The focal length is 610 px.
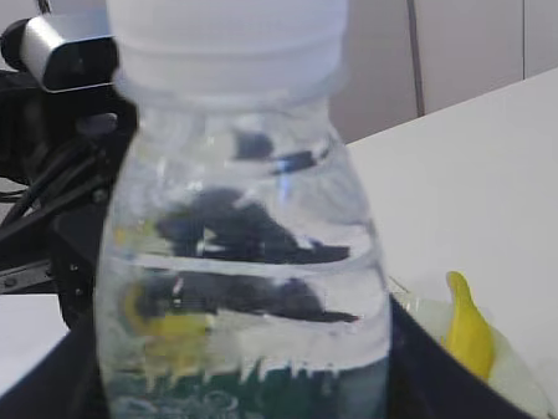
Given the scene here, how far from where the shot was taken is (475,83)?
1.39 meters

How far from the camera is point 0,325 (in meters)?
0.73

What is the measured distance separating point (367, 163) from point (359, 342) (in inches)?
33.08

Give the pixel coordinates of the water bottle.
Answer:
(226, 272)

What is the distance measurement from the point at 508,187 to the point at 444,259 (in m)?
0.17

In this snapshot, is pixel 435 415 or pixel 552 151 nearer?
pixel 435 415

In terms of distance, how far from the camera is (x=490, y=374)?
1.612 ft

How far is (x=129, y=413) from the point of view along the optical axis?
0.10 meters

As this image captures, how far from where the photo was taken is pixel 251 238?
3.59 inches

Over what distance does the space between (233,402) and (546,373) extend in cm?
50.5

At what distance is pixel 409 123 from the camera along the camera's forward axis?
101.6 centimetres

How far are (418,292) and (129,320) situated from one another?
0.58m

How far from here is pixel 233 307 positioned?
0.09 meters

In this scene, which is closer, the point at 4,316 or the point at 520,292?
the point at 520,292

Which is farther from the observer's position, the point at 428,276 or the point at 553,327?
the point at 428,276

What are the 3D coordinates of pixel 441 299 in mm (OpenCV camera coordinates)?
(163, 89, 631)

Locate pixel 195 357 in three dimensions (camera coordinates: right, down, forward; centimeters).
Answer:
(-1.2, 2.2, 9.1)

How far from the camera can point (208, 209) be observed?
0.301 feet
